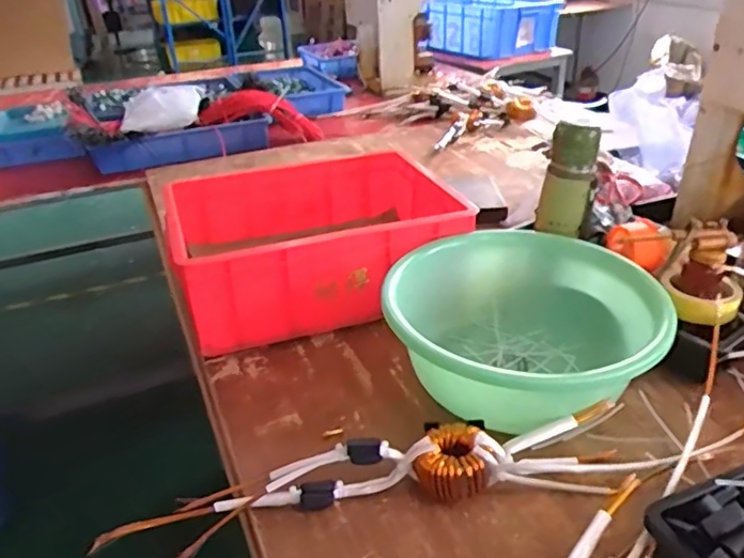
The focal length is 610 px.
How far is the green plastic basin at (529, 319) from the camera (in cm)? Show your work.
Opposite edges: (385, 319), (678, 319)
Real size ≈ 34.4 cm
Size in pixels = 678 − 385 = 293 px
Depth = focal length × real size ÷ size in pixels = 610 × 34.4 ÷ 293 = 71.6 cm
